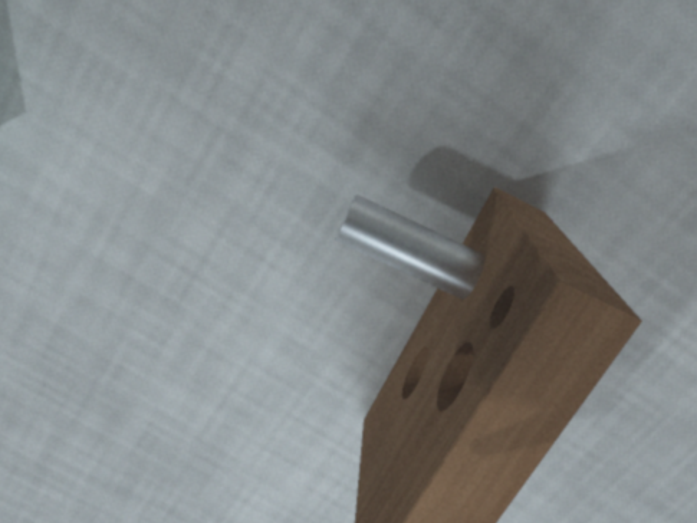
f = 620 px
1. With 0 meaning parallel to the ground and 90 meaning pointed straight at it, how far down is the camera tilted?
~71 deg
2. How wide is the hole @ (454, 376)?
~22 millimeters
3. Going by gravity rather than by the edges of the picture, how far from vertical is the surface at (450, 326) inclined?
~0 deg
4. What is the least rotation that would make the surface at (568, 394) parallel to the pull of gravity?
~90 deg
